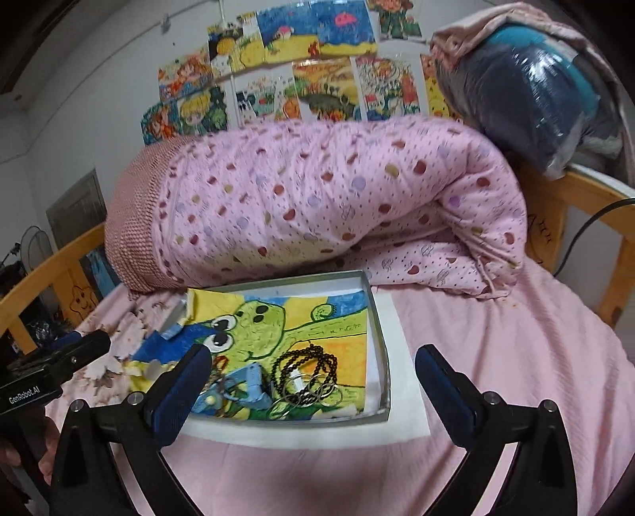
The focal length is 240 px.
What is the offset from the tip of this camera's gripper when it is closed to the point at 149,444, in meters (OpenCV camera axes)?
(-0.047, 0.010, -0.085)

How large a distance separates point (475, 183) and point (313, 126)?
335 millimetres

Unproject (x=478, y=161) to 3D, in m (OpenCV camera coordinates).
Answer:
(0.226, -0.158, 0.251)

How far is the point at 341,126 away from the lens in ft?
1.372

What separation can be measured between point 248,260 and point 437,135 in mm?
355

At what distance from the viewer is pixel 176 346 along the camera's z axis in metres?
0.360

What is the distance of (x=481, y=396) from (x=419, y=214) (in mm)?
371

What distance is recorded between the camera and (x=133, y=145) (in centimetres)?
89.9

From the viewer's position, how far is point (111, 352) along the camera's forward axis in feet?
1.131

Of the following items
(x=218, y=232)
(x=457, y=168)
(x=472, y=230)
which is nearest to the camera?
(x=457, y=168)

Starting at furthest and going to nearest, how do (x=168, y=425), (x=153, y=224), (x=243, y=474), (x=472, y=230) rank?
(x=153, y=224) → (x=472, y=230) → (x=243, y=474) → (x=168, y=425)

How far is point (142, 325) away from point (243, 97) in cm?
98.2

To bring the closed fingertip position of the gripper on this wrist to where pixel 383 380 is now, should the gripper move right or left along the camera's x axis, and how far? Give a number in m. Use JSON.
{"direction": "right", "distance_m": 0.077}

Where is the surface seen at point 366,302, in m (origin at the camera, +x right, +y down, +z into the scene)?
(0.082, 0.040, 0.370)

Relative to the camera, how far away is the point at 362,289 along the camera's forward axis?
38.8 cm

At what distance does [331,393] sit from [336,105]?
1056mm

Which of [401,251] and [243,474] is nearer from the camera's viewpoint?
[243,474]

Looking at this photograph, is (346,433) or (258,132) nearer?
(346,433)

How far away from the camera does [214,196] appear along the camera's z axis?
40.1 cm

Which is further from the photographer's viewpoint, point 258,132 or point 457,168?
point 258,132

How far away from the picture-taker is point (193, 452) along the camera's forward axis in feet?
0.659

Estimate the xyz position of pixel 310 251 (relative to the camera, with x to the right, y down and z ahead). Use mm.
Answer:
(-5, -38, 376)

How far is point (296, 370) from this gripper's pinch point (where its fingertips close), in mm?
176

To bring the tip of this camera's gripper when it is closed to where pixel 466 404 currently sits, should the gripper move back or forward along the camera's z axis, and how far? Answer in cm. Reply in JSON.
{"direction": "back", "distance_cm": 6.8}

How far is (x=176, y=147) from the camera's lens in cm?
51.8

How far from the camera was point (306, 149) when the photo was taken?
379mm

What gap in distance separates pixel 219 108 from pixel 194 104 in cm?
14.3
